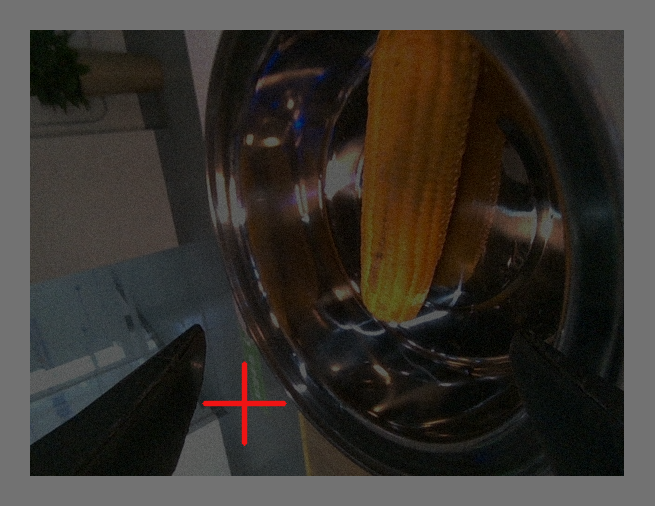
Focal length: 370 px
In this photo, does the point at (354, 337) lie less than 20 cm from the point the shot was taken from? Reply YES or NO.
NO

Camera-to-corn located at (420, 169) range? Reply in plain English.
The z-distance from the camera to the corn located at (420, 169) is 16.6 cm.

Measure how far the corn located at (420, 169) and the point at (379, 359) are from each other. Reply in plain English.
Straight-line distance, the corn located at (420, 169) to the point at (379, 359): 13.6 cm.

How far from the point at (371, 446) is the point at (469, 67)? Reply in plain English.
The actual distance between the point at (469, 67) and the point at (371, 446) is close to 18.2 cm.

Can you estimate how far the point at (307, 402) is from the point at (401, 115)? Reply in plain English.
The point at (401, 115) and the point at (307, 402) sit about 17.5 cm from each other.

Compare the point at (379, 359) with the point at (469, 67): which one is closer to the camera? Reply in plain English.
Looking at the point at (379, 359) and the point at (469, 67), what sits nearer the lens is the point at (469, 67).

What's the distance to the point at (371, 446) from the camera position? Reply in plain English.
The camera is separated from the point at (371, 446) by 19.1 cm.

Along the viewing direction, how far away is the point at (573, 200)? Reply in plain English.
The point at (573, 200) is at a depth of 9.2 cm.

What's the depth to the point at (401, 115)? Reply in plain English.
The distance from the camera to the point at (401, 115) is 15.7 cm.

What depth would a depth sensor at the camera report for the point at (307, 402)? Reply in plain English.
The z-distance from the camera to the point at (307, 402) is 23.2 cm.

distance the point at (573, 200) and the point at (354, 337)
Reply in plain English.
The point at (354, 337) lies at a distance from the point at (573, 200) of about 19.0 cm.

